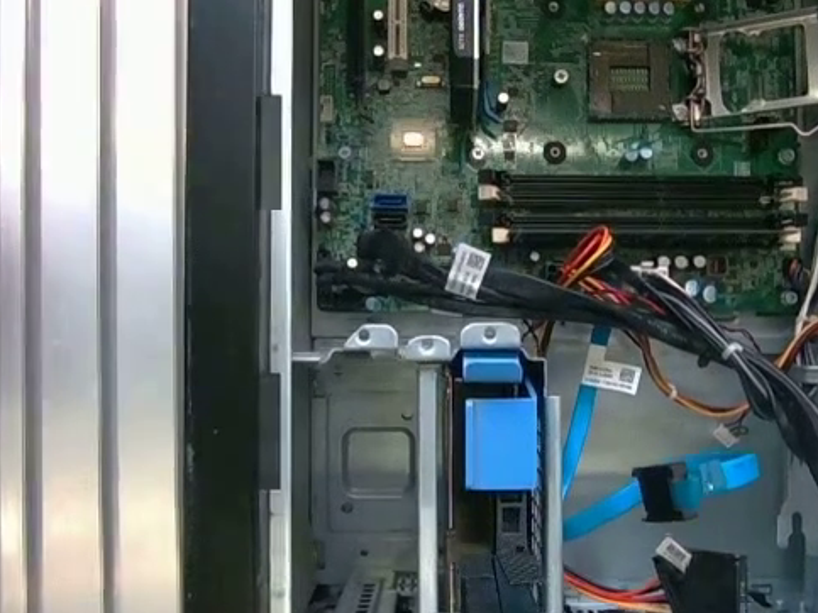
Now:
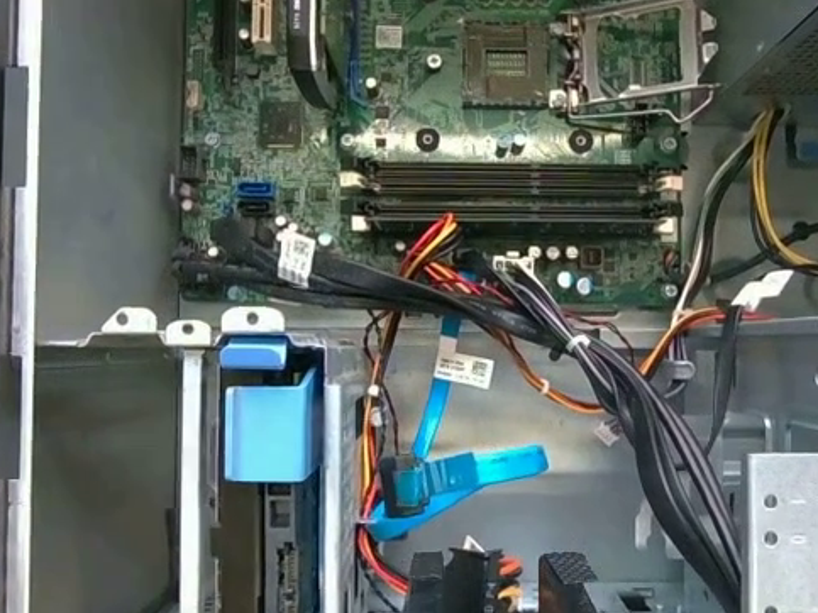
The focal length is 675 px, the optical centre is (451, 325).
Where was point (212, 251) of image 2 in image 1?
[351, 263]
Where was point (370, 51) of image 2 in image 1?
[497, 66]
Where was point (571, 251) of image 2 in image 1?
[699, 260]
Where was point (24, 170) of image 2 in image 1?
[279, 193]
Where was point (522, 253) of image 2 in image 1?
[655, 262]
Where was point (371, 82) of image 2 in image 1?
[504, 97]
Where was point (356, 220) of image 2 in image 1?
[497, 233]
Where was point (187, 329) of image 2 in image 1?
[425, 344]
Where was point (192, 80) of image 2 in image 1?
[325, 95]
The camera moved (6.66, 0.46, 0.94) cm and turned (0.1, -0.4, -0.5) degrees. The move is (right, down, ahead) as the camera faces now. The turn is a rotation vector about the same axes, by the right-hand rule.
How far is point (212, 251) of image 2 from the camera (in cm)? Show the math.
Same point in image 1: (351, 263)
Lens distortion: small
Without the rotation = (351, 263) rotated by (-0.1, 0.4, 0.5) degrees = (356, 263)
Parallax in x = 356 − 212 = 144 px
Pixels from centre = 356 − 451 = -95 px
Depth = (focal length × move right − pixels from centre × move ahead) ÷ parallax = (675 × 6.66 − (-95) × 0.94) ÷ 144 = (4495.5 − (-89.3)) ÷ 144 = 4584.8 ÷ 144 = 31.8 cm
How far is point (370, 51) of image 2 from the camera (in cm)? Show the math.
Same point in image 1: (497, 66)
Lens distortion: small
Without the rotation = (497, 66) rotated by (-0.1, 0.4, 0.5) degrees = (504, 68)
Parallax in x = 504 − 370 = 134 px
Pixels from centre = 504 − 451 = 53 px
Depth = (focal length × move right − pixels from centre × move ahead) ÷ parallax = (675 × 6.66 − 53 × 0.94) ÷ 134 = (4495.5 − 49.82) ÷ 134 = 4445.68 ÷ 134 = 33.2 cm
